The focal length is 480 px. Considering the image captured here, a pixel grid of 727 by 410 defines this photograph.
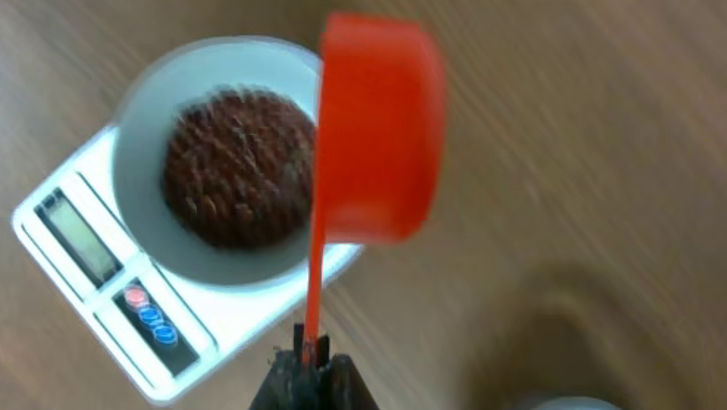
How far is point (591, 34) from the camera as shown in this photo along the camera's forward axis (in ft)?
1.064

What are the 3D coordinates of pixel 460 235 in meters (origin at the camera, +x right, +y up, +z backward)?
(0.063, -0.020, -0.321)

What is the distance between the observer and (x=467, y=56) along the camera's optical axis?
31.8cm

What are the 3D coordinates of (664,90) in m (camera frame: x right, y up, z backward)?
(0.197, 0.076, -0.329)

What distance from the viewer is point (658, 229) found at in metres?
0.332

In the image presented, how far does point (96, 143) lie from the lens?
0.913 ft

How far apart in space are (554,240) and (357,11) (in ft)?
0.652

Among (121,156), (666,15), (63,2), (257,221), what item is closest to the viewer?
(121,156)

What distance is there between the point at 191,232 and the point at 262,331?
94mm

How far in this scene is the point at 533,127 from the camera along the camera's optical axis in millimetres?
323

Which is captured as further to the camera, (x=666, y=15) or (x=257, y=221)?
(x=666, y=15)

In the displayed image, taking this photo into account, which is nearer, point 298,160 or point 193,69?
point 193,69

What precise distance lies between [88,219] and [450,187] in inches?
9.11

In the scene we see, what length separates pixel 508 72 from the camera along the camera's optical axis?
0.321m

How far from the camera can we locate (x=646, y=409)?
13.18 inches

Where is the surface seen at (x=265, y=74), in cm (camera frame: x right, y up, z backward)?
(-5.2, 6.8, -24.4)

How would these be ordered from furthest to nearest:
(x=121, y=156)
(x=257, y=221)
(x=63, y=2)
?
(x=63, y=2)
(x=257, y=221)
(x=121, y=156)

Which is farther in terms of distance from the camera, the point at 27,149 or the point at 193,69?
the point at 27,149

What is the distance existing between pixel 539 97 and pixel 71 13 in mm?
314

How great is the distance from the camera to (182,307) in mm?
287

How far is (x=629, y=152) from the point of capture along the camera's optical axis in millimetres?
329

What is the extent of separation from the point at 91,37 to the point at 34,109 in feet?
0.202

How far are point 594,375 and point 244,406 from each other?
0.235m
